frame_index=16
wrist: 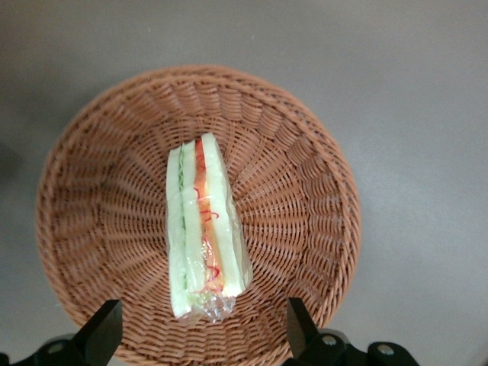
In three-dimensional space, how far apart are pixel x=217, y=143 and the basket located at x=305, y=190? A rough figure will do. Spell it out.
ten centimetres

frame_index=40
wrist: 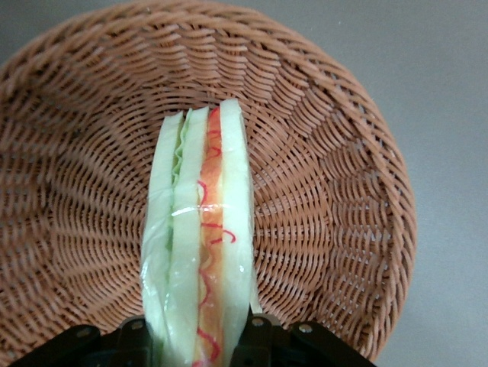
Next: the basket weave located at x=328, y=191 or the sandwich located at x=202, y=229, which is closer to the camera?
the sandwich

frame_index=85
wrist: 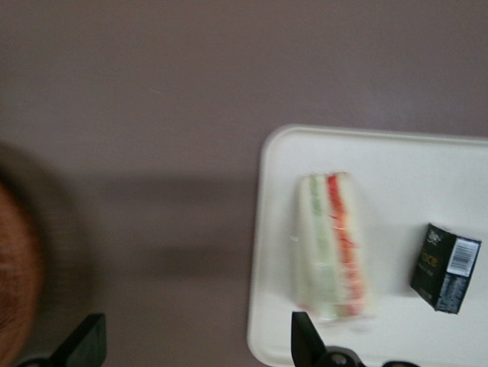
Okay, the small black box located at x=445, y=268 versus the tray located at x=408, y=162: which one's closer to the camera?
the small black box

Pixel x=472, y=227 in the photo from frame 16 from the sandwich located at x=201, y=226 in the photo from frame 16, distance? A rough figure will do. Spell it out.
thirty centimetres

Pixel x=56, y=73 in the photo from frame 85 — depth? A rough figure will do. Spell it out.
thirty-five centimetres

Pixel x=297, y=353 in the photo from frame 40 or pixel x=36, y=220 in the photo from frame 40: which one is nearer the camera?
pixel x=297, y=353 in the photo from frame 40

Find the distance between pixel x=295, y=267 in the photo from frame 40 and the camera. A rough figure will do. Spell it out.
twenty-three centimetres

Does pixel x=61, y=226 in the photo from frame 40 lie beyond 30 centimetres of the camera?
no

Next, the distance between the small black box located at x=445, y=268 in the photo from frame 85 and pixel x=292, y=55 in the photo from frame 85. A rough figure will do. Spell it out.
twenty-five centimetres

